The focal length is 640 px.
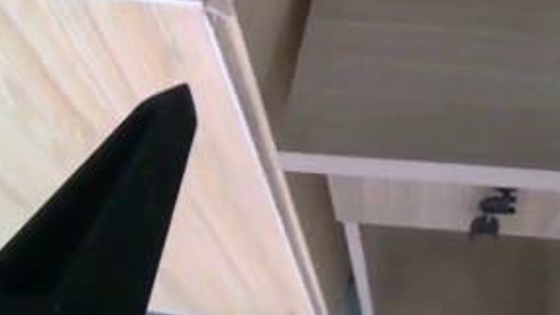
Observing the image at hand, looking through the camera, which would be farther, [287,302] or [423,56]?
[287,302]

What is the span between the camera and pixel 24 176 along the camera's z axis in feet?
2.366

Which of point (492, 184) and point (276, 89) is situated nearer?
point (492, 184)

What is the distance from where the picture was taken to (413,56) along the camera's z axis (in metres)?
0.506

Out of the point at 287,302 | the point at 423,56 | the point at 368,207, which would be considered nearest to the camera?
the point at 423,56

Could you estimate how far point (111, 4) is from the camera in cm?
44.1

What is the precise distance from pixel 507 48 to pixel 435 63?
60 mm

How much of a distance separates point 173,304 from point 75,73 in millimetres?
576

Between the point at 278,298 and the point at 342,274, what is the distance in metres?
0.159

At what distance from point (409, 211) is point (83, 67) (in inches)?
11.00

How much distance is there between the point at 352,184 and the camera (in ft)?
1.719

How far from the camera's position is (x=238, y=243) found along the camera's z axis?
752 millimetres

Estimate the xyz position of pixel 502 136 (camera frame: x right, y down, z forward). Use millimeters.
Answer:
(158, -14, 456)

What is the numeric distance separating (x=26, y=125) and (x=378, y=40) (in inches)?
12.65

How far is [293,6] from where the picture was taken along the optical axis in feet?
1.860

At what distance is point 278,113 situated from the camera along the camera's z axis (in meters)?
0.563

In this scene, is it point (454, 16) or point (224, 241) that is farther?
point (224, 241)

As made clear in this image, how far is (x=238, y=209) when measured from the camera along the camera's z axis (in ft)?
2.213

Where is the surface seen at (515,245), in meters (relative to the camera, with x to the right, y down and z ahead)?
(0.370, 0.140, 1.007)

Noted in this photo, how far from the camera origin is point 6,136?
0.648 metres

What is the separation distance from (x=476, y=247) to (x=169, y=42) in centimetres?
70.9

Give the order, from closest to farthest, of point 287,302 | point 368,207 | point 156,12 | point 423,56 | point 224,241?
point 156,12 < point 423,56 < point 368,207 < point 224,241 < point 287,302

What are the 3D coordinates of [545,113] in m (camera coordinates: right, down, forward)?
(0.193, -0.032, 0.460)
